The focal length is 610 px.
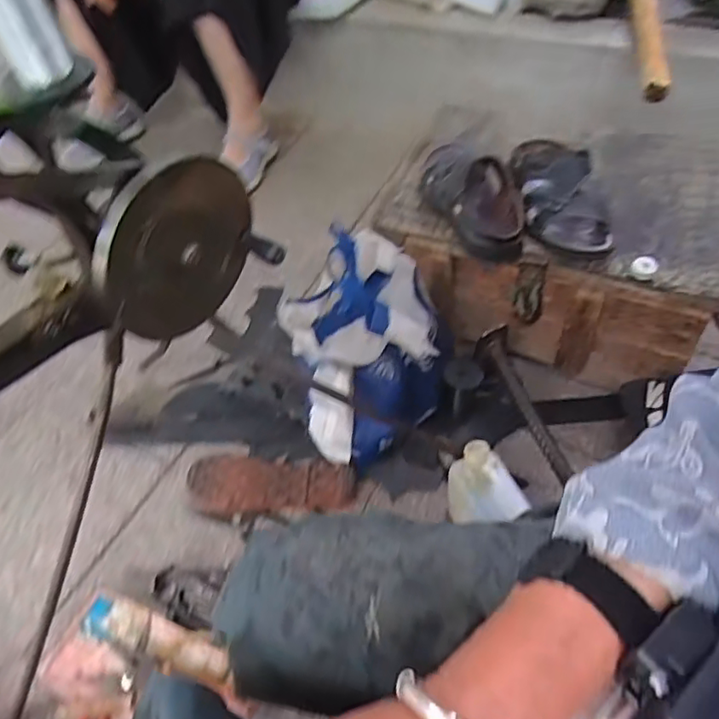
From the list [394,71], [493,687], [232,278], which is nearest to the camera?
[493,687]

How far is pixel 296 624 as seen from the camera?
0.381 metres

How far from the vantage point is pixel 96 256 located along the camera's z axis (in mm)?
494

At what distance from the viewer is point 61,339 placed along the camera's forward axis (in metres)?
0.490

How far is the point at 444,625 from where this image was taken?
1.191 ft

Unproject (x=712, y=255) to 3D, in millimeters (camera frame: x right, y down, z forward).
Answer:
(435, -129, 750)

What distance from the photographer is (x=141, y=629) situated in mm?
727

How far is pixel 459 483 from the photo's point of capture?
2.292 feet

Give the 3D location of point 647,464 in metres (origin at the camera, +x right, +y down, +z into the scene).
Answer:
(0.133, 0.048, 0.281)

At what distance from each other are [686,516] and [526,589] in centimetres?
7.4

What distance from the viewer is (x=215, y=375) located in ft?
3.380

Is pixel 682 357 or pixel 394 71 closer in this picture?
pixel 682 357

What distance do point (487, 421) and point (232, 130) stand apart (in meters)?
0.864

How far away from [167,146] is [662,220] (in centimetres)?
115.8

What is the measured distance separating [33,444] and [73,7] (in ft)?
3.106

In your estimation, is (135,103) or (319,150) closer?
(319,150)

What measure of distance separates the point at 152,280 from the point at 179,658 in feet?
1.453

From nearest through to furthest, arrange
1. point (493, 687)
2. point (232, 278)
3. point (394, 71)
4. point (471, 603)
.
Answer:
point (493, 687), point (471, 603), point (232, 278), point (394, 71)

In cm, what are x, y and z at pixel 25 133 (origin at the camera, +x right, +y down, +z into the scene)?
(-24.7, -16.7, 45.0)

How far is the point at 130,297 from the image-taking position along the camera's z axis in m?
0.506

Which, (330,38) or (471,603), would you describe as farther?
(330,38)

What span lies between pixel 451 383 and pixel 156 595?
1.566 feet

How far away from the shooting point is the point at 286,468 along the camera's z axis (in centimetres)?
88.0
